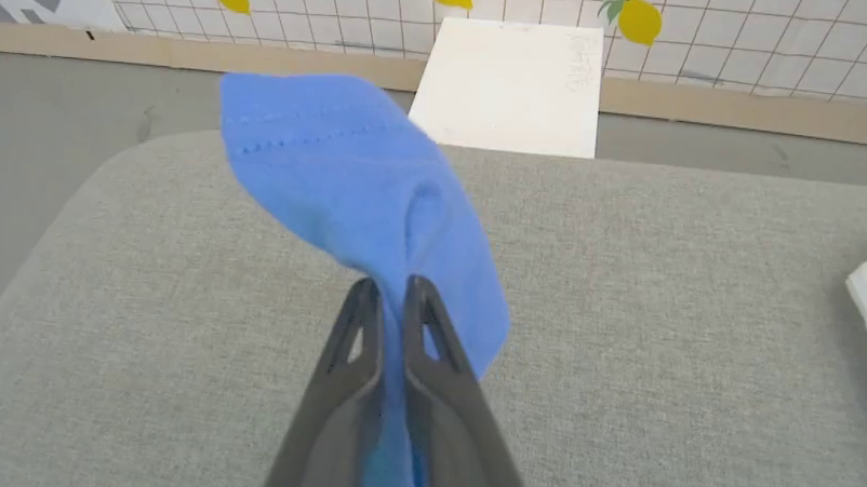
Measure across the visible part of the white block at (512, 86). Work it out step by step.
Real size: about 22.1 cm
Edges: (421, 79), (599, 93)
Size in pixels = sqrt((599 - 421)^2 + (93 - 79)^2) = 179 px
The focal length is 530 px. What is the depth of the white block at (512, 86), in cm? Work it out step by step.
Distance = focal length * real size / size in pixels = 530 * 22.1 / 179 = 65.4 cm
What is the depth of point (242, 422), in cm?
22.5
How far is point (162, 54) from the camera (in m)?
0.97
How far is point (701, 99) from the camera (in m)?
0.76
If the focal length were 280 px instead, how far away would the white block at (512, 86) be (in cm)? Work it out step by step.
Distance = focal length * real size / size in pixels = 280 * 22.1 / 179 = 34.6 cm
